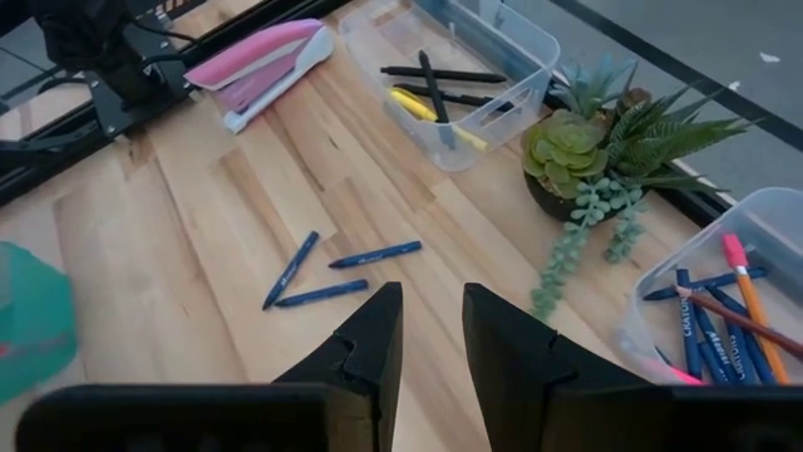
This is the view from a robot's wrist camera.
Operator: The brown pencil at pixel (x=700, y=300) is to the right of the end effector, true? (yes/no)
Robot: yes
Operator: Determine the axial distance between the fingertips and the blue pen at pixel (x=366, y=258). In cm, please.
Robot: 25.0 centimeters
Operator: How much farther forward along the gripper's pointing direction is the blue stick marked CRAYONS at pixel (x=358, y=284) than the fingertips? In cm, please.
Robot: 23.2 centimeters
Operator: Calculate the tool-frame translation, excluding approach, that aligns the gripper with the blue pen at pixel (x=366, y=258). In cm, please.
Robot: left by 4.0 centimeters; down by 10.4 centimeters
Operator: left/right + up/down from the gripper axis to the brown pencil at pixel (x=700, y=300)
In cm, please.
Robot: right by 20.9 centimeters; down by 9.6 centimeters
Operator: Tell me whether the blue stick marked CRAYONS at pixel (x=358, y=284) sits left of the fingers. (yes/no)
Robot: yes
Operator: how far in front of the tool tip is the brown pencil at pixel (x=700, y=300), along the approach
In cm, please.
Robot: 16.0 centimeters
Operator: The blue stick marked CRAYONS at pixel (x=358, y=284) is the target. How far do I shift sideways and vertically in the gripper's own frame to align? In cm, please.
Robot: left by 4.7 centimeters; down by 12.2 centimeters
